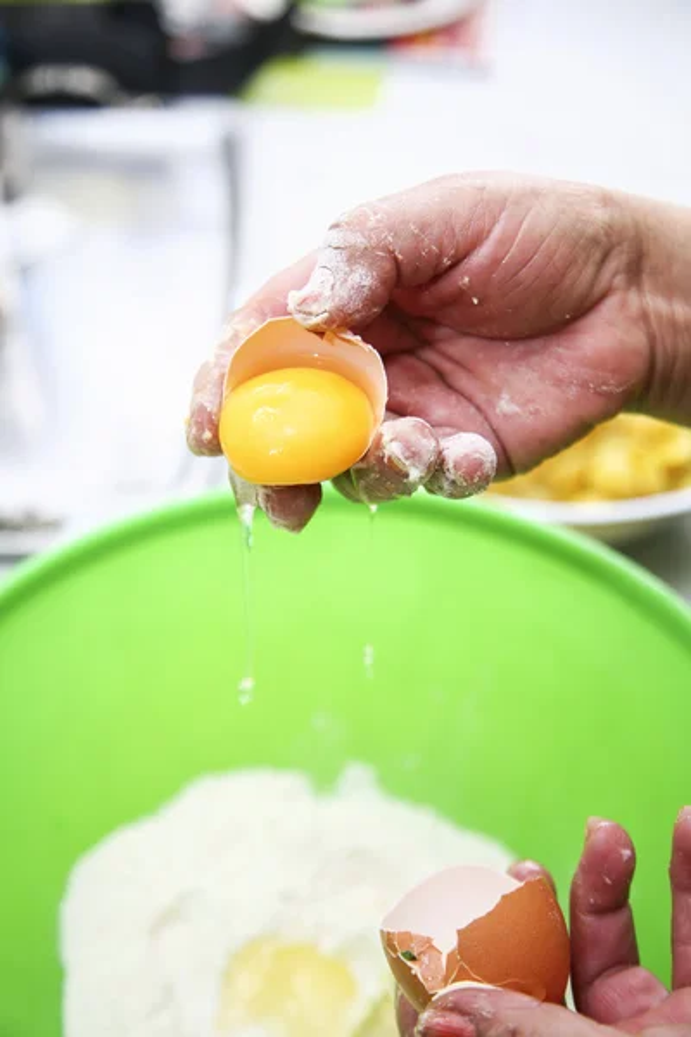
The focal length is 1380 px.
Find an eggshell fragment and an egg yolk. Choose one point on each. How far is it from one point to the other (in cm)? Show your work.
Eggshell fragment: at (477, 935), depth ≈ 33.5 cm
Egg yolk: at (296, 427), depth ≈ 35.0 cm
Gap in the image plane ≈ 13.2 cm
Depth gap = 35.0 - 33.5 = 1.5 cm
Total distance = sqrt(gap in the image plane^2 + depth gap^2) = sqrt(13.2^2 + 1.5^2) = 13.3 cm
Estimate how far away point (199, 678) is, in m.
0.459
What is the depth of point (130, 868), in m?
0.435
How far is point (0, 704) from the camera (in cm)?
41.6
